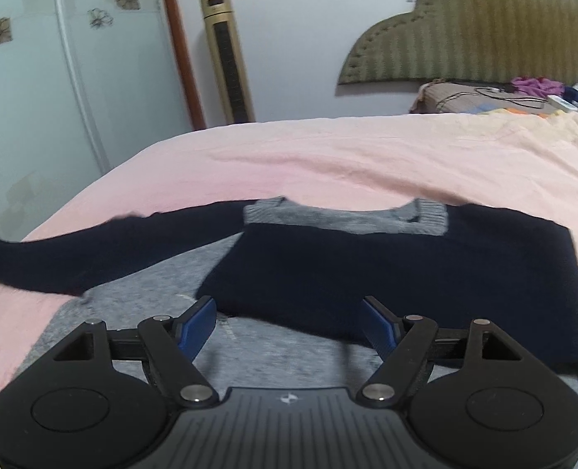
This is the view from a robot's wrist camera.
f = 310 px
the sweater at (396,279) distance to camera ... 207 mm
